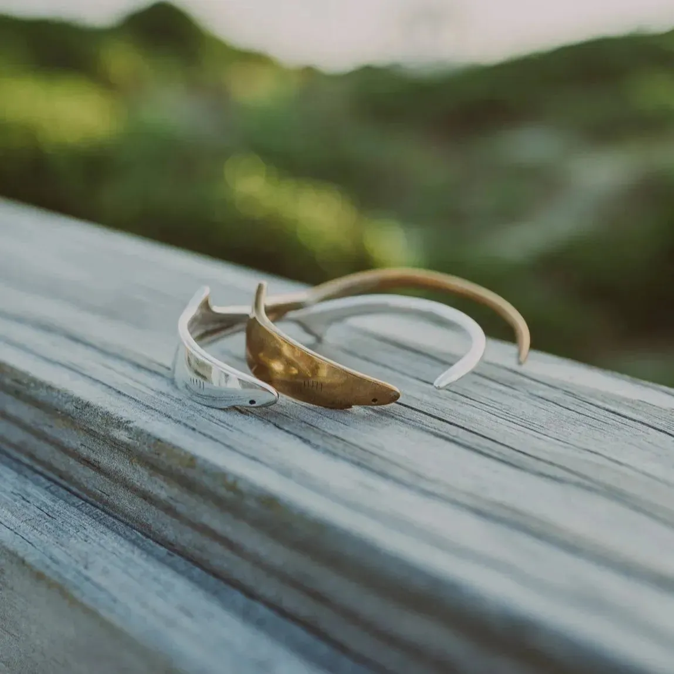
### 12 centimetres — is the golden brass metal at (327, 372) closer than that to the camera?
No

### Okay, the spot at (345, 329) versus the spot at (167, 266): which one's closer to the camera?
The spot at (345, 329)

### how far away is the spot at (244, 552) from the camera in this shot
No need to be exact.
18 centimetres

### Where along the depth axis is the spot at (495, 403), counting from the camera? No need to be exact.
21 centimetres

